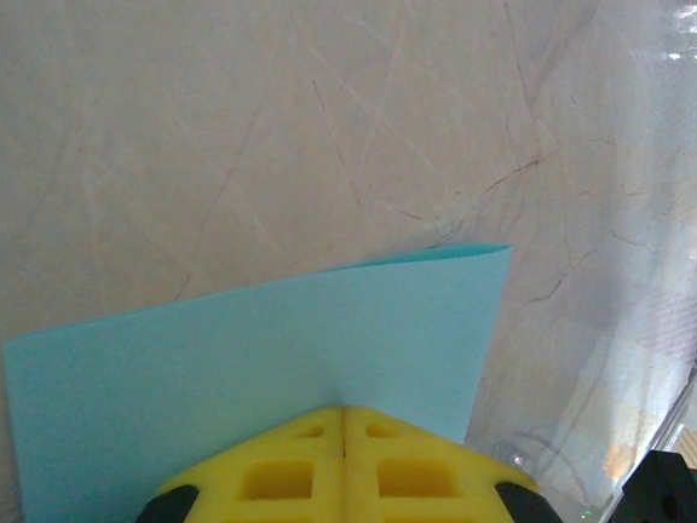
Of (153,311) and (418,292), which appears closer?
(153,311)

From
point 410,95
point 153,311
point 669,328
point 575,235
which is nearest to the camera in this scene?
point 153,311

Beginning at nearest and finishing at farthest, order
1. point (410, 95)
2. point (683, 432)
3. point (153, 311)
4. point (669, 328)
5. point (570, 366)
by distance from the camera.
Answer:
point (153, 311) < point (410, 95) < point (570, 366) < point (669, 328) < point (683, 432)

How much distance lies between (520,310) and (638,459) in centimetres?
37.3

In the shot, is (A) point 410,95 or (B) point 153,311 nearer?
(B) point 153,311

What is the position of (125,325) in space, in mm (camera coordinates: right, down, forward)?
(-28, 8, 58)

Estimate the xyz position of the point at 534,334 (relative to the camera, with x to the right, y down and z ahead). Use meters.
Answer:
(0.062, 0.024, 0.159)

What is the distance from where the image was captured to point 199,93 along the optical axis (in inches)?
2.25

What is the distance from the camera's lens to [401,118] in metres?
0.08

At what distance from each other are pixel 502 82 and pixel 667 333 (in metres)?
0.33

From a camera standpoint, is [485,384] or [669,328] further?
[669,328]

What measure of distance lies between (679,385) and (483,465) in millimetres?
546

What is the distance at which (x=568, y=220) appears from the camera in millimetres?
153

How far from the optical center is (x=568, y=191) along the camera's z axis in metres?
0.15

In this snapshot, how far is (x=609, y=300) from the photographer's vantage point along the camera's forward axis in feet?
0.70

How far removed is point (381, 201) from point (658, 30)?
15.0 centimetres

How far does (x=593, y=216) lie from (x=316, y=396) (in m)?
0.13

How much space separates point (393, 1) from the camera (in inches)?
2.97

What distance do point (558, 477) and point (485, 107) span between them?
0.678 feet

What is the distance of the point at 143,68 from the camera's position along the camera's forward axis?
2.04 inches

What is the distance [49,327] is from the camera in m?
0.05

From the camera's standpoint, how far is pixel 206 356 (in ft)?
0.23

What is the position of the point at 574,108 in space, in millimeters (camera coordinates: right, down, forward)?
(64, -43, 134)
